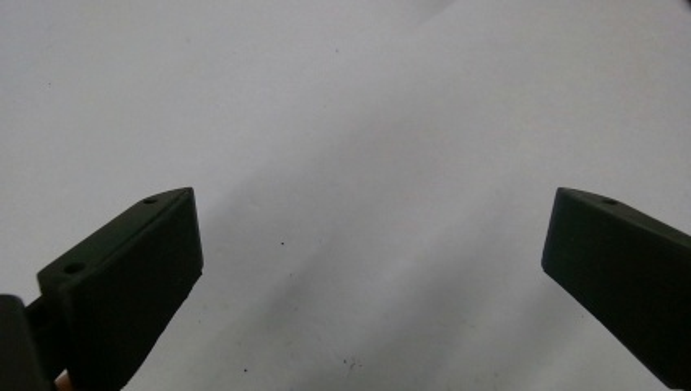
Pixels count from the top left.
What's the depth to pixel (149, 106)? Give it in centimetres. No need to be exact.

16 cm

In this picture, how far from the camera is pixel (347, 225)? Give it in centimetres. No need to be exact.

13 cm

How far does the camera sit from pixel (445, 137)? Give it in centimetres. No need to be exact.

14 cm

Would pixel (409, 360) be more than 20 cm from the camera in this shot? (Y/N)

N

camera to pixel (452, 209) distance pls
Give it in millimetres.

132 mm

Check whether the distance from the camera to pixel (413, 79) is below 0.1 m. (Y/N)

N

